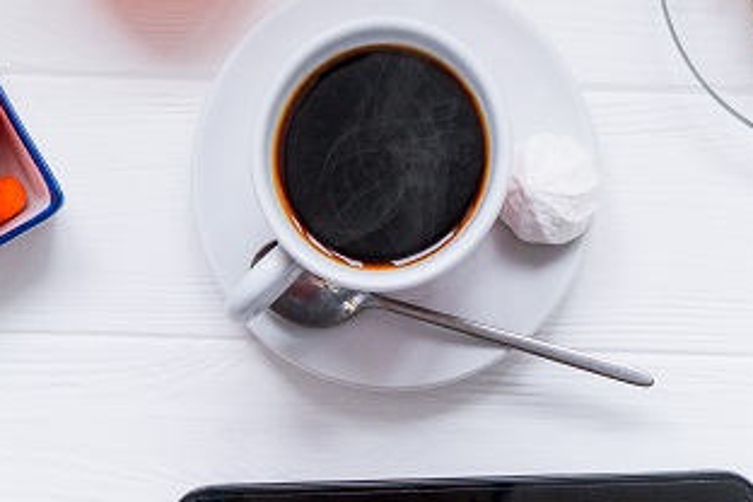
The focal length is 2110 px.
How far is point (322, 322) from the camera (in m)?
0.756
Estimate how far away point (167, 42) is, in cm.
78.3
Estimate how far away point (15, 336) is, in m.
0.791
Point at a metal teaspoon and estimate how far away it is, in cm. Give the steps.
Location: (348, 305)
Edges: (257, 257), (648, 377)
Size in the image = sqrt((648 - 257)^2 + (377 - 257)^2) = 409 px
Real size: about 14.6 cm
Depth = focal length * real size / size in the image = 2110 * 14.6 / 409 = 75.3 cm
